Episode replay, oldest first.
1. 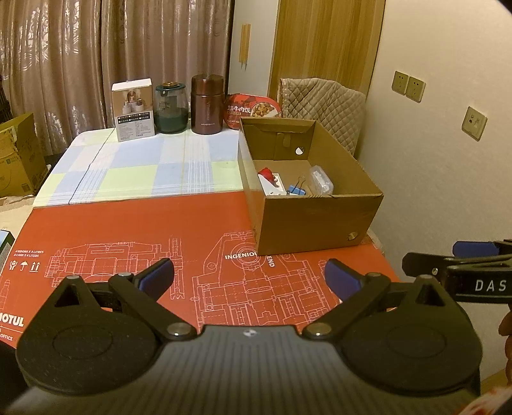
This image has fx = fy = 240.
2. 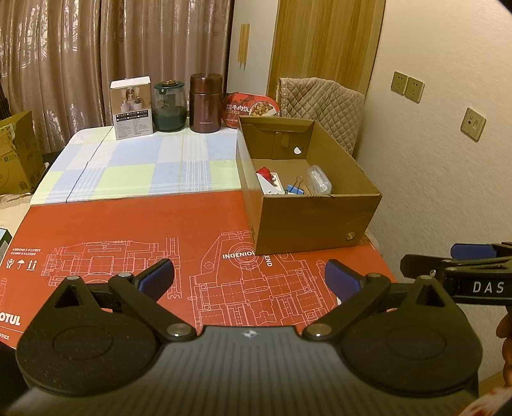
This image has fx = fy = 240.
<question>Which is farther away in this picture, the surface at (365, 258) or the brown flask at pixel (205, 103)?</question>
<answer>the brown flask at pixel (205, 103)</answer>
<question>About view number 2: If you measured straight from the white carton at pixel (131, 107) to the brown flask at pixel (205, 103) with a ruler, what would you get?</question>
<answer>~9.5 in</answer>
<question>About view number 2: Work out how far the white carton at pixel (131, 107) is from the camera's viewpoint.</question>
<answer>~25.6 in</answer>
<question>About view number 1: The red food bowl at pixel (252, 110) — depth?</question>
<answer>~30.7 in</answer>
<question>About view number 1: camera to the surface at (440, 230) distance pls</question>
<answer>~26.8 in</answer>
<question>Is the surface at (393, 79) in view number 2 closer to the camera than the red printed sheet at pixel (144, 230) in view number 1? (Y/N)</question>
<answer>N</answer>
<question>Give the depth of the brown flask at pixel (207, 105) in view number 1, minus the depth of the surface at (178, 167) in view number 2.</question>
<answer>4.7 in</answer>
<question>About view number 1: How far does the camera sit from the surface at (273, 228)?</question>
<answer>~14.6 in</answer>
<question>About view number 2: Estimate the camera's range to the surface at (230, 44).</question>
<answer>~51.9 in</answer>
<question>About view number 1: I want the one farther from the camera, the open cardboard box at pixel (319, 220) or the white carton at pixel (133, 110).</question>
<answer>the white carton</answer>
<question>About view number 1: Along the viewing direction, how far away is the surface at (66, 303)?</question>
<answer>~2.6 in</answer>
